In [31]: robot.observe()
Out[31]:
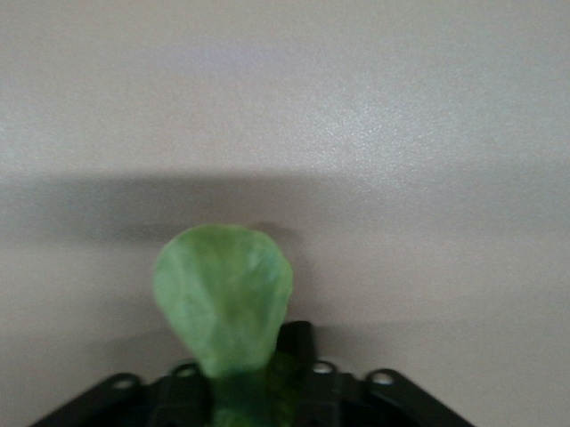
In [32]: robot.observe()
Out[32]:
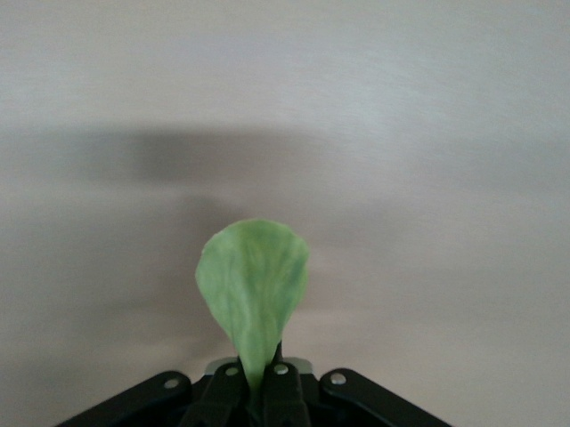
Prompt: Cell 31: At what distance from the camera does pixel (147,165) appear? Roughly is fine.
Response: I'd estimate 6 inches.

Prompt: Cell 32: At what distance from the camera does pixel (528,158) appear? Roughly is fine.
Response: It's 8 inches away.

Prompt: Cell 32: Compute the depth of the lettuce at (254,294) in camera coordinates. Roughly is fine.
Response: Roughly 5 inches.

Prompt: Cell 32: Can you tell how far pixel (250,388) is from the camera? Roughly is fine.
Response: Depth: 5 inches.

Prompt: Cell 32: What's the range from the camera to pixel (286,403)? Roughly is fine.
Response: I'd estimate 4 inches.

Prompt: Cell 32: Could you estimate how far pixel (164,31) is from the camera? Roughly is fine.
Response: I'd say 7 inches.

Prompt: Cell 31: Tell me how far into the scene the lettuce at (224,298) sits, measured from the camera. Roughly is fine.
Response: Its depth is about 4 inches.

